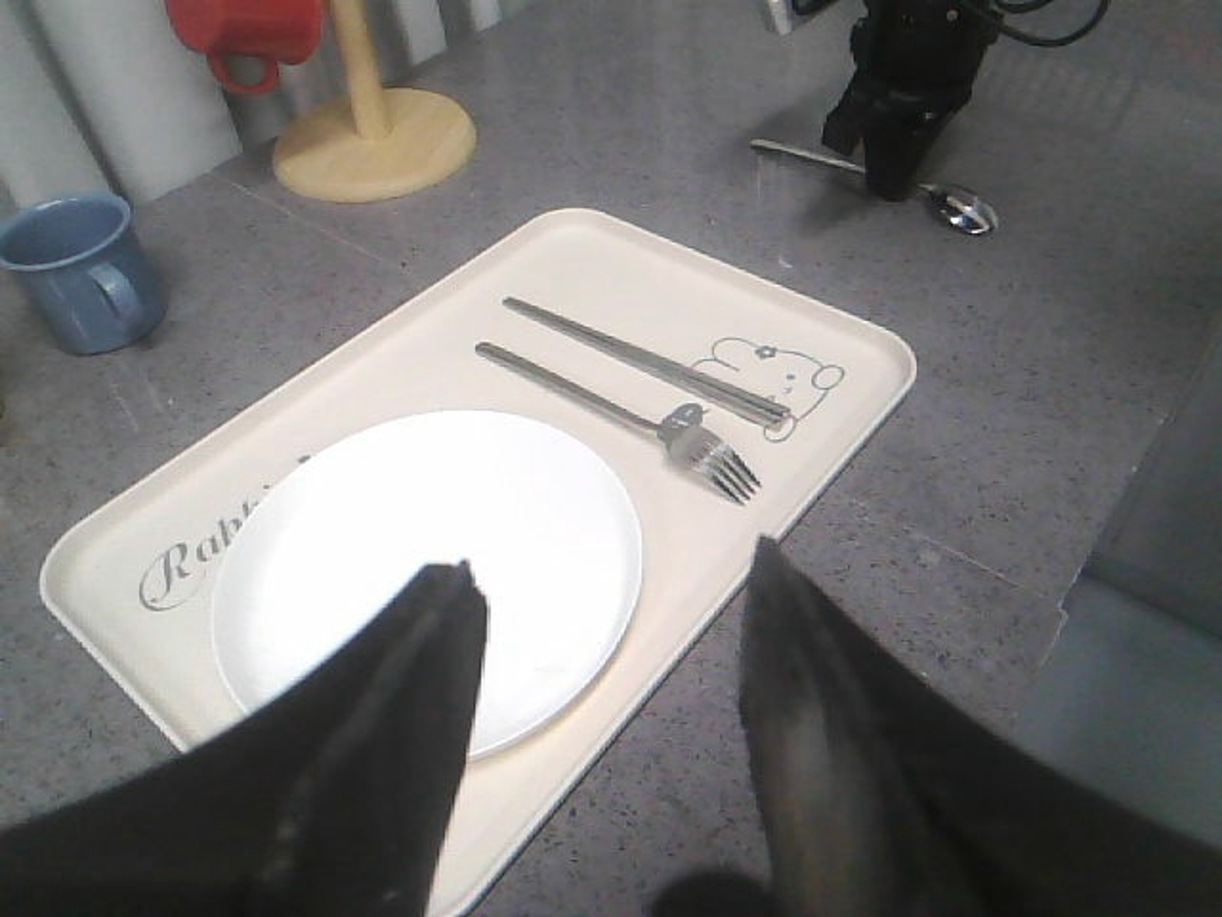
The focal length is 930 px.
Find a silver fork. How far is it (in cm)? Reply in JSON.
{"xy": [611, 400], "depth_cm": 49.8}
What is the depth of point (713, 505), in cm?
44.2
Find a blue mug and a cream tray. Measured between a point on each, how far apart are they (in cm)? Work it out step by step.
Blue mug: at (77, 268), depth: about 50.7 cm
Cream tray: at (841, 344), depth: about 51.7 cm
Gap across the image: about 41.5 cm
Depth gap = 51.7 - 50.7 = 1.0 cm
Straight-line distance = sqrt(gap across the image^2 + depth gap^2) = sqrt(41.5^2 + 1.0^2) = 41.5 cm
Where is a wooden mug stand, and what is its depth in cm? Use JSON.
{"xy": [373, 144], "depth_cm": 69.1}
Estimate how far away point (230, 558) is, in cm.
41.0
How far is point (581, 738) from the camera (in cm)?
36.3
